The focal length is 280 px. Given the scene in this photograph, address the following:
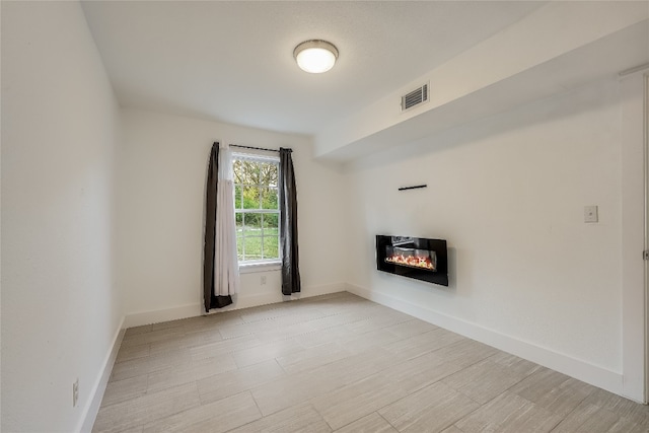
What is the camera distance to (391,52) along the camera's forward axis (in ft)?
7.51

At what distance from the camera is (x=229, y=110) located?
11.2 ft

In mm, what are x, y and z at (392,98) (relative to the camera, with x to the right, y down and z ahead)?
(735, -1263, 2979)

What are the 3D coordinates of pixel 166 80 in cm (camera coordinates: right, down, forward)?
(-153, -132, 270)

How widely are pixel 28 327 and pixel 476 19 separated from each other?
2.95 meters

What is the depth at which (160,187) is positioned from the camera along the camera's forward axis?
3.55 m

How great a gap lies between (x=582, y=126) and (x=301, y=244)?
11.7ft

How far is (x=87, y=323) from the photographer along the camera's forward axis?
180 centimetres

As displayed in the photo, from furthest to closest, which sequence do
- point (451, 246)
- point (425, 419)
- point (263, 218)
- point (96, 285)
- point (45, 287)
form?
point (263, 218)
point (451, 246)
point (96, 285)
point (425, 419)
point (45, 287)

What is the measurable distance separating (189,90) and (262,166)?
162 centimetres

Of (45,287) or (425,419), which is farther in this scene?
(425,419)

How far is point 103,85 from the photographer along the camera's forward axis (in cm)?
245

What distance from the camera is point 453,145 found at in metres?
3.08

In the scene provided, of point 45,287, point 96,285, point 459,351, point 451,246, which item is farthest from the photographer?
point 451,246

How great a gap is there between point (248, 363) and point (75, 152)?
2.04 m

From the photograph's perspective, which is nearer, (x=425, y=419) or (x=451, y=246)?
(x=425, y=419)

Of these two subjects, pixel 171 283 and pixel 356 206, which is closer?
pixel 171 283

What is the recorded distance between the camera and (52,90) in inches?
51.4

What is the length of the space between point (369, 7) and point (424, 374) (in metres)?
2.72

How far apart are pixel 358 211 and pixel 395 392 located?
9.58 feet

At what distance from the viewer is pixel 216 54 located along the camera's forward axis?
2.29m

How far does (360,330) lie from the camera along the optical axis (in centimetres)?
314

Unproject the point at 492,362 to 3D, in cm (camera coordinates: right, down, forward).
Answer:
(145, 127, 240)
